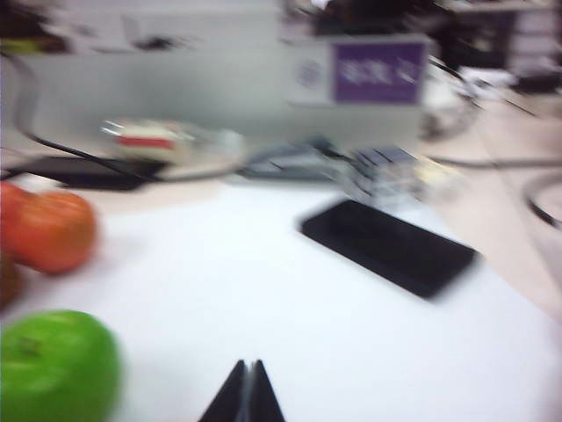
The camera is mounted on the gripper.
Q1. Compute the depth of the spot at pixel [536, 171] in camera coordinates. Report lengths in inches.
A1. 20.5

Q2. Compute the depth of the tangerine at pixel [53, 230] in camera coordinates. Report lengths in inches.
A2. 13.9

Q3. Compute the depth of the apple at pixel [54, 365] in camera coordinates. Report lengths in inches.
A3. 8.1

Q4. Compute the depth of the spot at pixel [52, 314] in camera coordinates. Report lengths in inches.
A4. 9.5

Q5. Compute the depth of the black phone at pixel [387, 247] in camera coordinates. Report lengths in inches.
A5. 14.7

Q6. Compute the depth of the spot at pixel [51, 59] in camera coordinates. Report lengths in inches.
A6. 25.3

